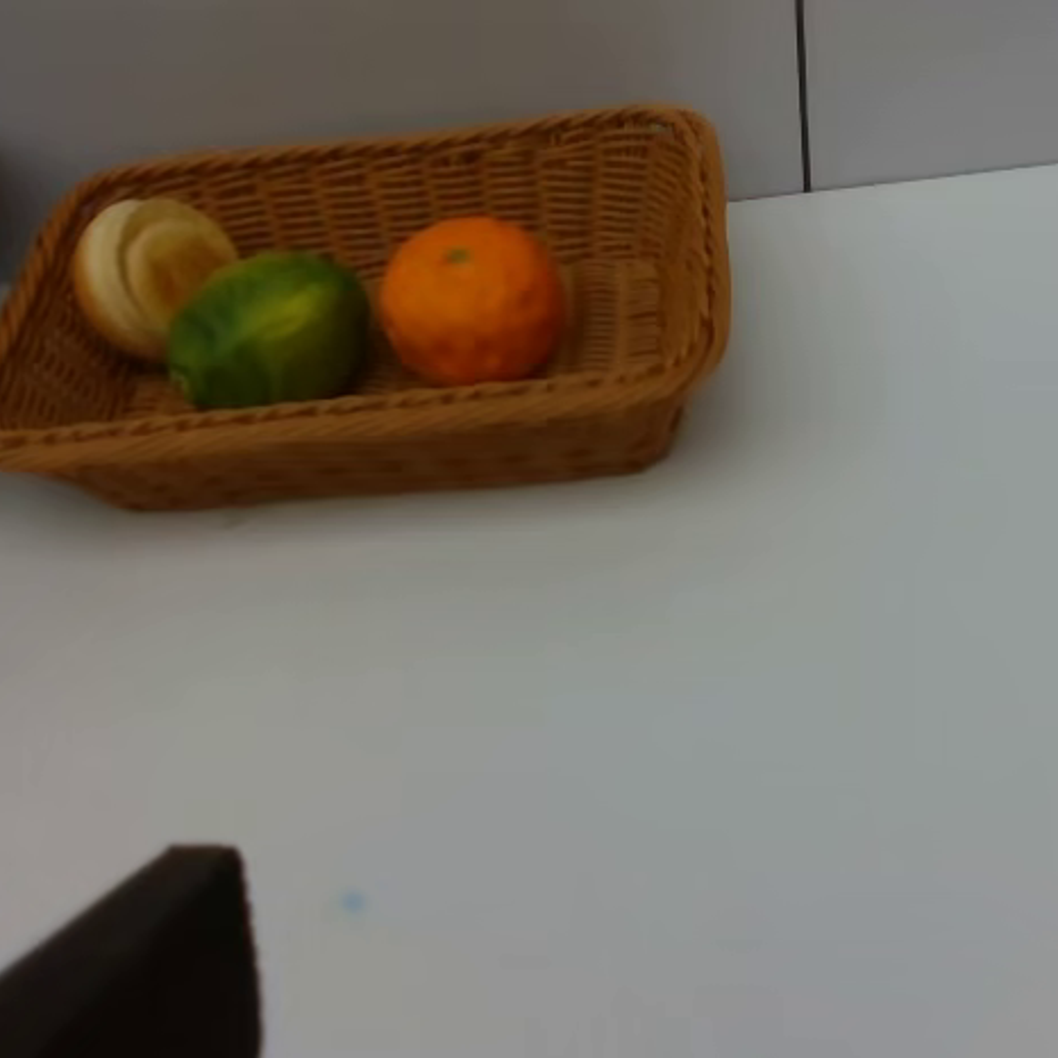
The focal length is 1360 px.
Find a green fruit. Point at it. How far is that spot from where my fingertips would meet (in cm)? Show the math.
Where the fingertips would meet: at (743, 906), depth: about 12.0 cm
Green fruit: at (275, 330), depth: about 52.1 cm
Forward = object depth - fingertip depth = 52.1 - 12.0 = 40.1 cm
Right of the fingertips: about -16.1 cm
Down from the fingertips: about -11.6 cm
Distance = sqrt(forward^2 + right^2 + down^2) = sqrt(40.1^2 + (-16.1)^2 + (-11.6)^2) = 44.7 cm
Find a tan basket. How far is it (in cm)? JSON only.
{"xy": [618, 187], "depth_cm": 60.8}
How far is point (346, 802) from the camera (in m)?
0.448
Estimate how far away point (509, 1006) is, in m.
0.394
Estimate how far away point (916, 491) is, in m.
0.516
